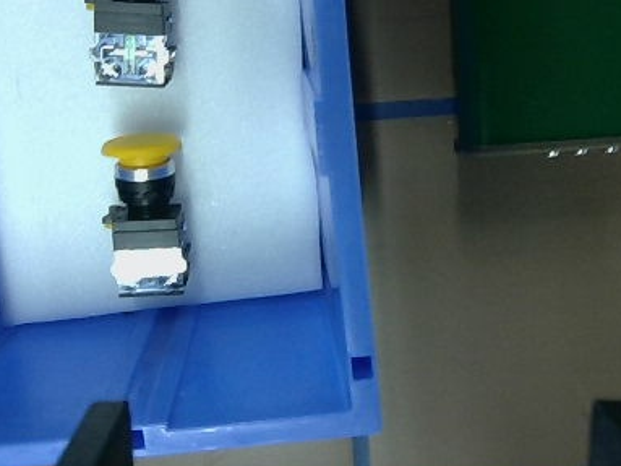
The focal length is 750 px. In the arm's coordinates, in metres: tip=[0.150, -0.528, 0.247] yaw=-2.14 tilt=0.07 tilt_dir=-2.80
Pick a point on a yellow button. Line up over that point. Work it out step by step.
Yellow button: at (148, 150)
Spot straight below the gripper: (324, 236)
Gap right in the image ≈ -0.079 m
Gap up in the image ≈ 0.025 m
Image right, in the arm's axes = (cos(yaw), sin(yaw)) = (cos(-2.14), sin(-2.14)) = (-0.539, -0.842)
Image up, in the arm's axes = (-sin(yaw), cos(yaw)) = (0.842, -0.539)
Move = gap right × image right + gap up × image up = -0.079 × (-0.539, -0.842) + 0.025 × (0.842, -0.539) = (0.064, 0.053) m
Goal = tip + move = (0.150, -0.528) + (0.064, 0.053) = (0.214, -0.475) m
Distance to move = √(0.064² + 0.053²) = 0.083 m
Lined up to begin with (within 0.02 m)? 0.083 ≥ 0.02, so no
